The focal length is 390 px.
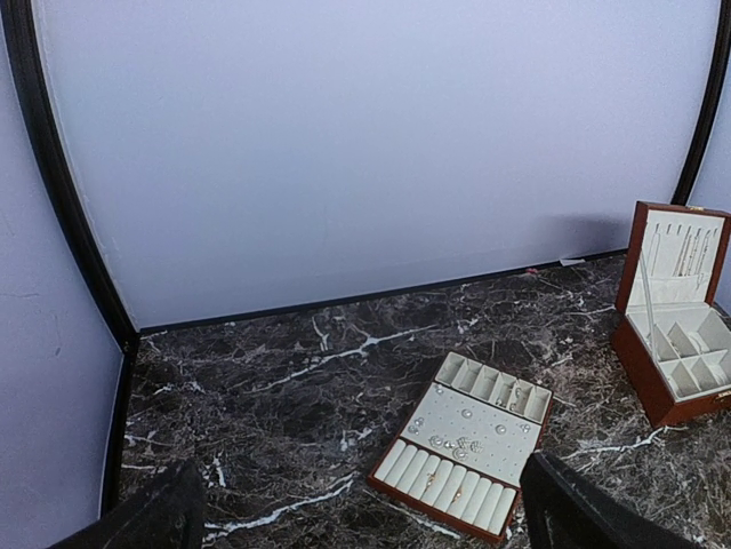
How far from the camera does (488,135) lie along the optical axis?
0.535 meters

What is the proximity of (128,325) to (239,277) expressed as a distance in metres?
0.212

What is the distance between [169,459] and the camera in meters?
0.398

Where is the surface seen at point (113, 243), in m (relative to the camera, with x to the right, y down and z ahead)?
(-0.352, -0.048, 0.495)

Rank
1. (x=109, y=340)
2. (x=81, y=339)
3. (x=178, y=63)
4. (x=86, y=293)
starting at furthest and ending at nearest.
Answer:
(x=109, y=340) > (x=86, y=293) > (x=81, y=339) > (x=178, y=63)

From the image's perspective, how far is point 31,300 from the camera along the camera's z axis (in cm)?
34.2

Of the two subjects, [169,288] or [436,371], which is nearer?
[436,371]

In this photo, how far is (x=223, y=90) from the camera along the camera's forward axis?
419 mm

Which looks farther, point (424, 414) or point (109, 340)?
point (109, 340)

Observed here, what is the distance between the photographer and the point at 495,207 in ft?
2.027

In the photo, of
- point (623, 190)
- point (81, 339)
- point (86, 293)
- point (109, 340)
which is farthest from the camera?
point (623, 190)

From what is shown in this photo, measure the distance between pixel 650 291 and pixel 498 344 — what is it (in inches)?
10.78

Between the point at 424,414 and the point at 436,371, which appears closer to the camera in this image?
the point at 424,414

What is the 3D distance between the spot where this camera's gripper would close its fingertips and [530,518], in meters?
0.047

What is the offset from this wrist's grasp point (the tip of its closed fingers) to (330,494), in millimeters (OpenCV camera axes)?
(-29, 180, 284)

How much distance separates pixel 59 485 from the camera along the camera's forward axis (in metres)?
0.305

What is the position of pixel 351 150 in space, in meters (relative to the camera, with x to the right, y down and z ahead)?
(-0.006, -0.167, 0.506)

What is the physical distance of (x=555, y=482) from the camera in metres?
0.074

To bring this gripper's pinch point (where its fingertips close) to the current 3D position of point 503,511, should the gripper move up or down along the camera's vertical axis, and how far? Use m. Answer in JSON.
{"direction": "down", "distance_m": 0.186}

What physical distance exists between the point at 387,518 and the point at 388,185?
0.429 m

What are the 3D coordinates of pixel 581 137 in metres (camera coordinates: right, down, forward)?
(0.391, -0.238, 0.572)

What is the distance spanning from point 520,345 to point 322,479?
1.109 ft

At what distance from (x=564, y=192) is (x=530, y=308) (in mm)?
226

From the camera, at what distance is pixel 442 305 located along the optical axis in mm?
611

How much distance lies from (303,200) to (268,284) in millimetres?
151

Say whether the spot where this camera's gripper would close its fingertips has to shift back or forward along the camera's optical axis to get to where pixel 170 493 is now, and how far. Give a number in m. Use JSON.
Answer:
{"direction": "back", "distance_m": 0.018}

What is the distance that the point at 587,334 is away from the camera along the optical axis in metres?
0.550
